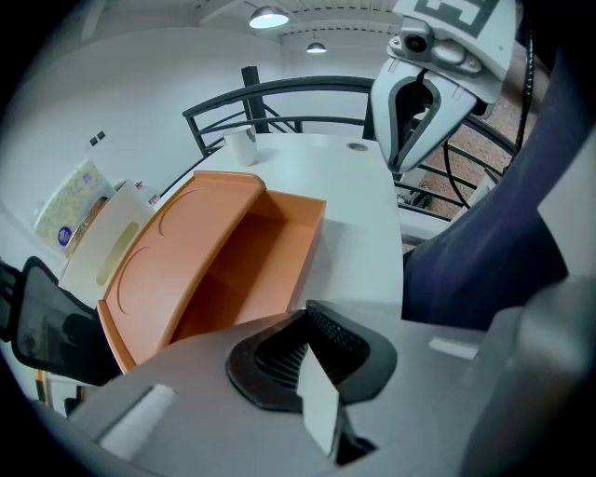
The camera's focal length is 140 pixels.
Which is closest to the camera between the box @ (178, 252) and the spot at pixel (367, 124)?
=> The box @ (178, 252) is nearer.
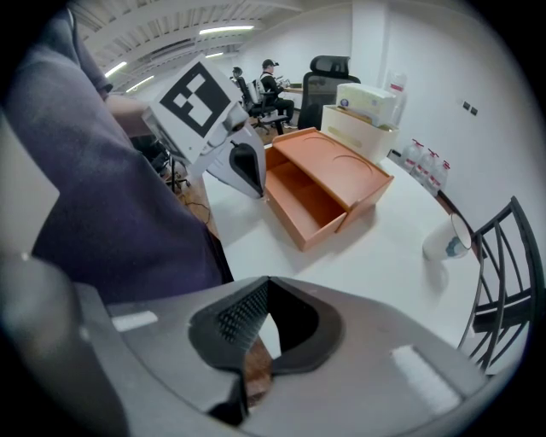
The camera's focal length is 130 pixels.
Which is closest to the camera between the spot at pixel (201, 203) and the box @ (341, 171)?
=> The box @ (341, 171) is nearer.
